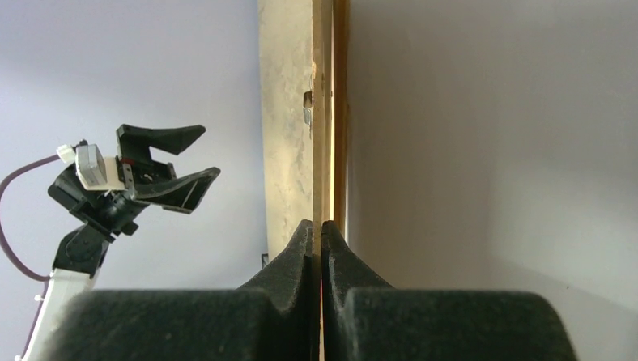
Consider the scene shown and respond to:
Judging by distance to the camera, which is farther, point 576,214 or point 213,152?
point 213,152

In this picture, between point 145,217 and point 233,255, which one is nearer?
point 145,217

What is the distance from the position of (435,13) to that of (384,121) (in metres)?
0.103

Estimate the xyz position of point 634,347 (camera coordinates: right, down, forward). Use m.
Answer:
(0.140, 0.074, 0.151)

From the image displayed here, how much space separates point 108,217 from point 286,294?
0.553 metres

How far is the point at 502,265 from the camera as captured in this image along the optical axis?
21.5 centimetres

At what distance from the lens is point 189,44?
0.796 meters

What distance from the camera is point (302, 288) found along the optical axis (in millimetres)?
77

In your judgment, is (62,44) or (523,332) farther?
(62,44)

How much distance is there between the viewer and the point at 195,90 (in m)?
0.819

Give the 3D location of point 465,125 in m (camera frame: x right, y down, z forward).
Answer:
(0.099, -0.037, 0.237)

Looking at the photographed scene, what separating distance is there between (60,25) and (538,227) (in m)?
0.886

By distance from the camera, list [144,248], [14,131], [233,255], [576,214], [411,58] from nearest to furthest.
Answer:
[576,214], [411,58], [14,131], [144,248], [233,255]

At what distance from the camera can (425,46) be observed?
27.0cm

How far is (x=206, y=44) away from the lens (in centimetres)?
80.9

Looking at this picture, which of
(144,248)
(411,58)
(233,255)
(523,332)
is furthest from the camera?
(233,255)

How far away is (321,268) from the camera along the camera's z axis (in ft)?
0.299

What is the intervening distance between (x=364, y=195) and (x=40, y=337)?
1.750 feet

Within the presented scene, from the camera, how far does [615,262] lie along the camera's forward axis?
0.156 m

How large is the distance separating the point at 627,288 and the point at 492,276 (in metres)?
0.076

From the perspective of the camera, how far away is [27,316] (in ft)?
2.552

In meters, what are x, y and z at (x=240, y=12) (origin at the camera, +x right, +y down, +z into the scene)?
(-0.181, -0.388, 0.821)

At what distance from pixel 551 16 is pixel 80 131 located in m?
0.852
